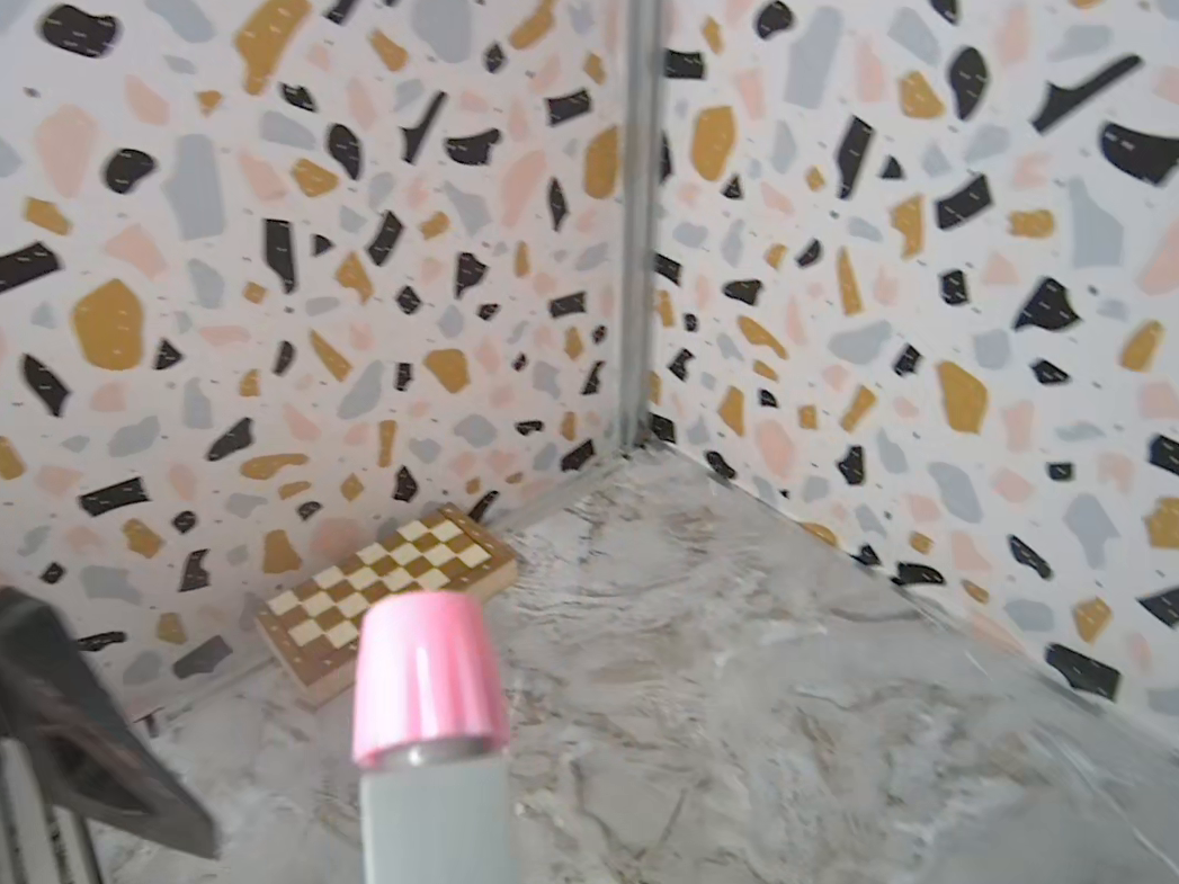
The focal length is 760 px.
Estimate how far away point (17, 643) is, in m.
0.201
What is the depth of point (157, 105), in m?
0.549
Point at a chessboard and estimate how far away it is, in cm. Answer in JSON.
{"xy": [440, 553], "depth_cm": 78.1}
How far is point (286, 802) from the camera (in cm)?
61.9
